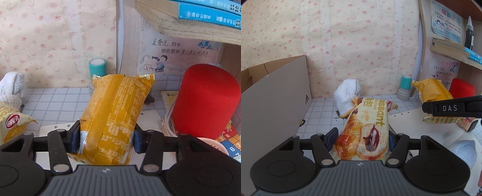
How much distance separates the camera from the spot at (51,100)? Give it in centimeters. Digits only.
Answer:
24.2
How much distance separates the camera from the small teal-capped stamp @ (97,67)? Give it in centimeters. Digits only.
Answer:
21.5
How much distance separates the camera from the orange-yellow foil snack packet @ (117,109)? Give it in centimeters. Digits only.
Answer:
11.8
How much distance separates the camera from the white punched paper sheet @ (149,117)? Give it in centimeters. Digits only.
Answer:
21.4
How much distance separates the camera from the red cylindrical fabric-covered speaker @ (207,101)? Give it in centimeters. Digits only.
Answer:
12.8
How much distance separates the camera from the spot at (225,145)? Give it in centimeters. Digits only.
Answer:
15.9
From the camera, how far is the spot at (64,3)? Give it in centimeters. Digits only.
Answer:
16.7
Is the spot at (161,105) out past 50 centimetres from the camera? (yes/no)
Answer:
No.
